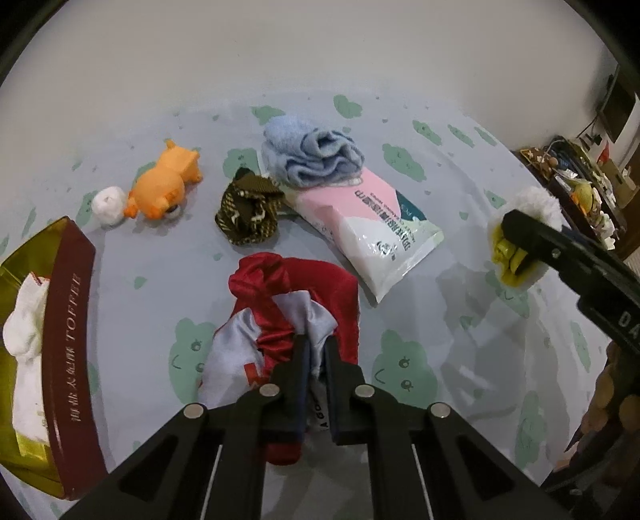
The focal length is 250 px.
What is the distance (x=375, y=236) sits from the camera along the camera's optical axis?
0.16 m

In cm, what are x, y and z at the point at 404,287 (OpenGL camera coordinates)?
(6.5, -0.8, -17.2)

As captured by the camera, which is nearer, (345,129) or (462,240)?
(462,240)

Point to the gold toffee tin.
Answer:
(72, 319)

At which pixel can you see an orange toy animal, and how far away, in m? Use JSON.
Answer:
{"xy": [166, 186], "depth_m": 0.167}

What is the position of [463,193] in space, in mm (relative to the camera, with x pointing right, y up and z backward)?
(171, 95, -237)

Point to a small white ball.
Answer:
(107,201)

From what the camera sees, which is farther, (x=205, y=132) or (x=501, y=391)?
(x=205, y=132)

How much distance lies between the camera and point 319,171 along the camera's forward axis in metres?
0.16

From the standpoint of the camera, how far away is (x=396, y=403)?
0.07m

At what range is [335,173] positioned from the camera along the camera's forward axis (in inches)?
6.77

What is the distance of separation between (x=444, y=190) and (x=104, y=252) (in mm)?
358

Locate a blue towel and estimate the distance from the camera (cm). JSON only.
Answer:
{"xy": [313, 156], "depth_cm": 15.1}

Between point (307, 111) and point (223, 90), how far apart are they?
0.479 ft

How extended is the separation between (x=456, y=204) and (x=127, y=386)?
0.34 m

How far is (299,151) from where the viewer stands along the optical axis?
5.85 inches

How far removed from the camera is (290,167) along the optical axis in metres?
0.16

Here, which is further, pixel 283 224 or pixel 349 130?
pixel 349 130

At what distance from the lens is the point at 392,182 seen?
0.23 metres

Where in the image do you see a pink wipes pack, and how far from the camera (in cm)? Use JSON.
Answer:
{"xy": [371, 224], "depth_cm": 16.5}

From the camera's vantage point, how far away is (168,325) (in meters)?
0.15

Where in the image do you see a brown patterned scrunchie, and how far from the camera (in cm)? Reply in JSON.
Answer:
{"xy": [249, 212], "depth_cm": 16.0}

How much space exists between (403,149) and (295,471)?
0.34 metres
